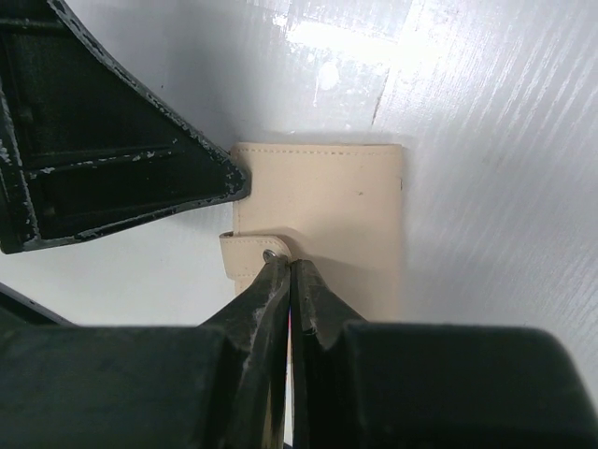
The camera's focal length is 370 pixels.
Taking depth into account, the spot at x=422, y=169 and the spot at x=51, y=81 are 5.4 inches apart.
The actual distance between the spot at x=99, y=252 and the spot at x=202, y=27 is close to 5.8 inches.
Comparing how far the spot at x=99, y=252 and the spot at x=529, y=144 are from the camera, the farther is the spot at x=99, y=252.
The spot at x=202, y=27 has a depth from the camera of 6.7 inches.
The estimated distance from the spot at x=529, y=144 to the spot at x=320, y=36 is 3.7 inches.
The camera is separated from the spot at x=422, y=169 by 6.1 inches.
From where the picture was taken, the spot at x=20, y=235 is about 4.4 inches away.
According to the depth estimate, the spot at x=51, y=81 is 4.3 inches from the camera.
